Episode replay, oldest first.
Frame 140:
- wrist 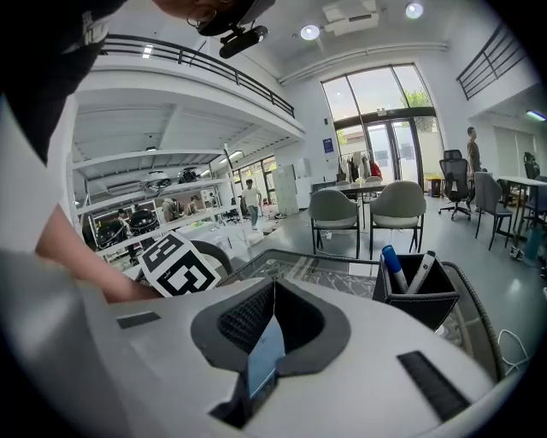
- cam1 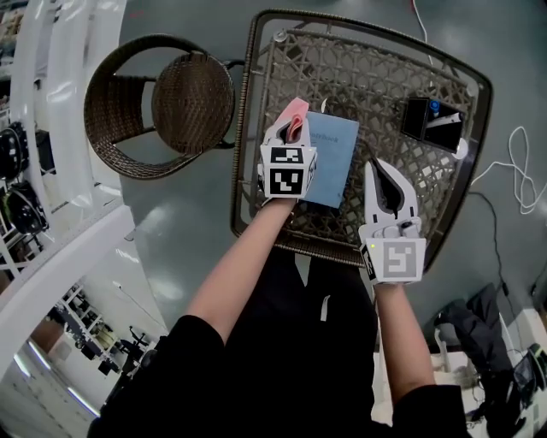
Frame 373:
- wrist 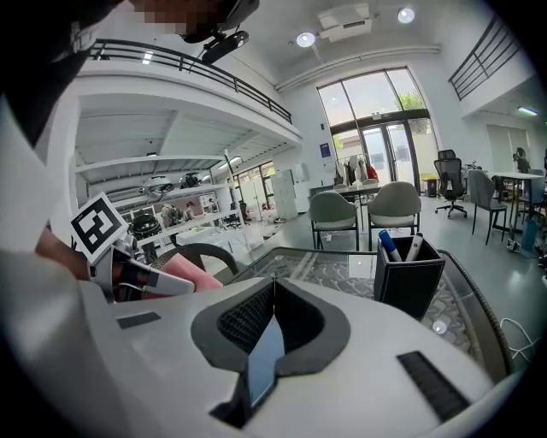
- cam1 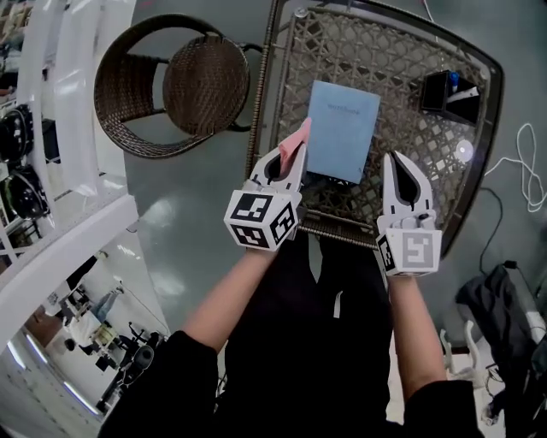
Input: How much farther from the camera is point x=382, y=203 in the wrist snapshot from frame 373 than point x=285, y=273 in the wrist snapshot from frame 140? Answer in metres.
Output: 0.49
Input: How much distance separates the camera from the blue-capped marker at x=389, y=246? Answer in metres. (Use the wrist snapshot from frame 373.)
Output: 0.17
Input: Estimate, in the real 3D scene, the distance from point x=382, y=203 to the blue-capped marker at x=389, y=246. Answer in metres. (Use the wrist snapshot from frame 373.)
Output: 0.97
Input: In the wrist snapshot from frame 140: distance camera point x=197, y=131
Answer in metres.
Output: 2.55
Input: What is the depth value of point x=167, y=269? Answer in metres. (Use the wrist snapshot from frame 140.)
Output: 0.12
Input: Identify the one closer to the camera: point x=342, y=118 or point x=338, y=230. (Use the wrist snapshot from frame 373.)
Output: point x=338, y=230
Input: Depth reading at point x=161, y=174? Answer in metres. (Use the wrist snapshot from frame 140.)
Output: 1.21
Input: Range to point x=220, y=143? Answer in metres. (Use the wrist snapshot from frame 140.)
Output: 3.74
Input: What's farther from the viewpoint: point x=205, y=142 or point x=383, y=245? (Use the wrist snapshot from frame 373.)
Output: point x=205, y=142
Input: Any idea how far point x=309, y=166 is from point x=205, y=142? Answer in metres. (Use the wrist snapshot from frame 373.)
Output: 3.44
